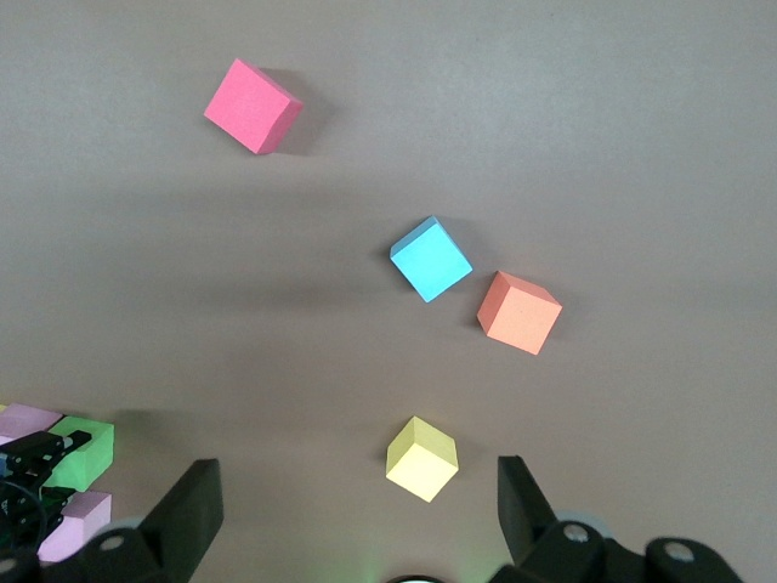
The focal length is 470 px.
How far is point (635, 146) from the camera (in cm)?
48.5
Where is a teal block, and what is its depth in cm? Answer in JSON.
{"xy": [427, 255], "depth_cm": 46.9}
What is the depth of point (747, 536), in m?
0.632
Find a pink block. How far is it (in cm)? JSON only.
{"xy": [251, 108], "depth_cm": 43.0}
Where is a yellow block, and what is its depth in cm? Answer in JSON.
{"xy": [421, 462], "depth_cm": 54.3}
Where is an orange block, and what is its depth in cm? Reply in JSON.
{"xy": [519, 312], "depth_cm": 48.0}
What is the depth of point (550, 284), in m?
0.533
